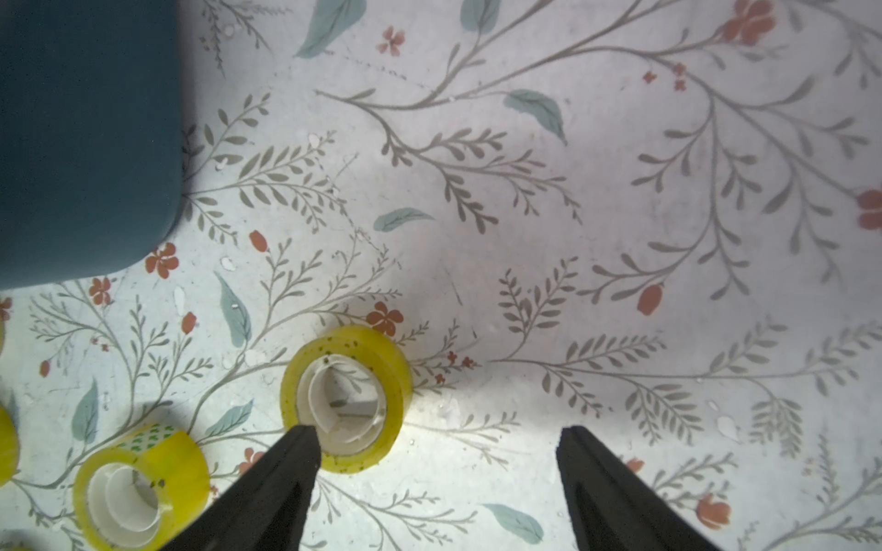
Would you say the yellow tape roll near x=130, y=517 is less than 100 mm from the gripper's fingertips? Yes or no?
No.
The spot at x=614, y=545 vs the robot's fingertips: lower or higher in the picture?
Lower.
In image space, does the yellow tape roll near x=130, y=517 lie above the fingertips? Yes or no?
No.
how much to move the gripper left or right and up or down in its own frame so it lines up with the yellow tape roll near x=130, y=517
139 mm left / 67 mm down.
